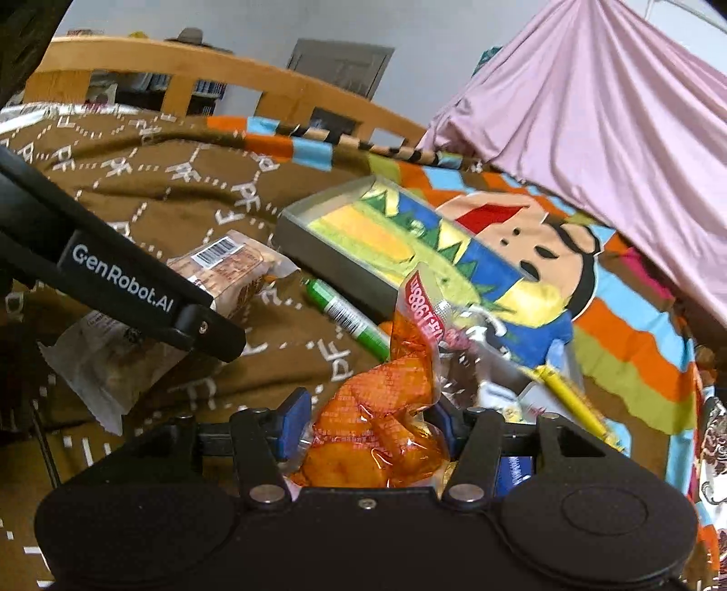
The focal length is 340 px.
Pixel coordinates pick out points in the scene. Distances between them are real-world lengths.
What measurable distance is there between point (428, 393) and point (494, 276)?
1.342 feet

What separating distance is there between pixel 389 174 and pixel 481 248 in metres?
0.204

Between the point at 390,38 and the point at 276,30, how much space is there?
104.0 centimetres

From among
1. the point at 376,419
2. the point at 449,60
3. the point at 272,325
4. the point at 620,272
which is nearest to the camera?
the point at 376,419

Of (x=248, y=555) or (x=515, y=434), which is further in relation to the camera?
(x=515, y=434)

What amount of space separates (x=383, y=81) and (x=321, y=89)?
101.9 centimetres

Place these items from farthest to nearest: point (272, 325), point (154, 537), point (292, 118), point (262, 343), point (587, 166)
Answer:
point (587, 166)
point (292, 118)
point (272, 325)
point (262, 343)
point (154, 537)

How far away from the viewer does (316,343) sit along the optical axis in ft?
0.798

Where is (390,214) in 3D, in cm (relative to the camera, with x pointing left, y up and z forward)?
(-3.4, 14.6, 49.0)

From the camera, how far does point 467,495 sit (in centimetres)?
5.4

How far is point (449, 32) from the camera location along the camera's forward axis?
1.077 m

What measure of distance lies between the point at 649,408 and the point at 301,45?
249.3cm

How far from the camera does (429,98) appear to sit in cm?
121.6

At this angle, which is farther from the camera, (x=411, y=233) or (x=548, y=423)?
(x=411, y=233)

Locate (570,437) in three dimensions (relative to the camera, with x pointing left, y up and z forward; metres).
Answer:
(-0.054, -0.033, 0.075)

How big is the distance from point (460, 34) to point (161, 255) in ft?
4.927

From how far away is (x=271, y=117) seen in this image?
577 mm

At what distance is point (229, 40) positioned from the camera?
61.31 inches

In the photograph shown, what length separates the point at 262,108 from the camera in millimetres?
551

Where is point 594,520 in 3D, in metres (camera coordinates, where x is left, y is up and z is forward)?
(-0.039, -0.036, 0.040)

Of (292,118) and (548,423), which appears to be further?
(292,118)

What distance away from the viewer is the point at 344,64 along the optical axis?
150.2cm

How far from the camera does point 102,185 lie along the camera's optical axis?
24.0 cm
